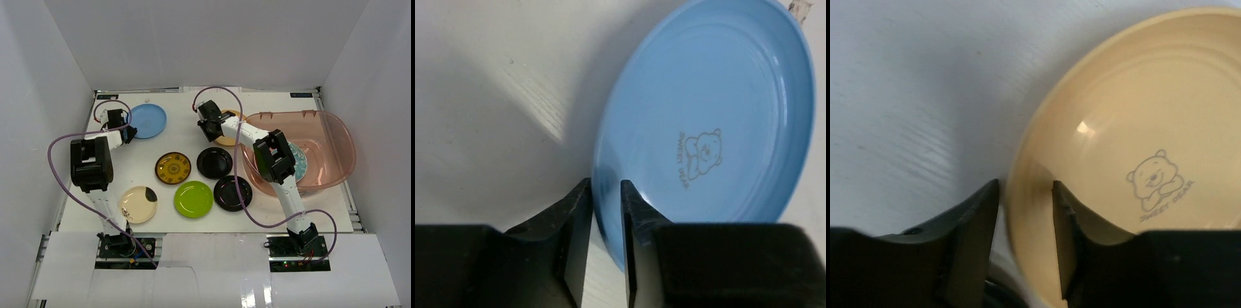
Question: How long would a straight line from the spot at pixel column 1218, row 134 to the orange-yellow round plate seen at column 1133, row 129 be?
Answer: 2.4 inches

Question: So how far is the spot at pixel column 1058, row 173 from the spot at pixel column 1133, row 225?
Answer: 2.7 inches

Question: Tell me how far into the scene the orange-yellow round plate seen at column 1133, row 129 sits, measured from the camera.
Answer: 5.8 inches

